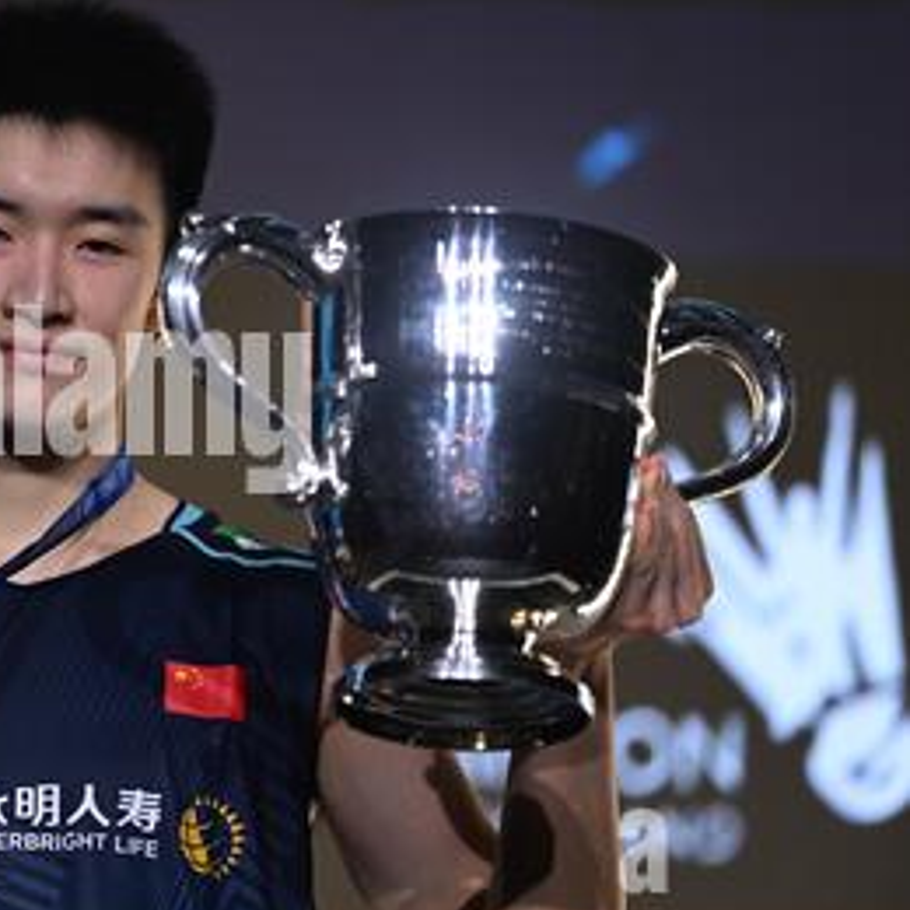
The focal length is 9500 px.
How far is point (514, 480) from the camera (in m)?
4.91
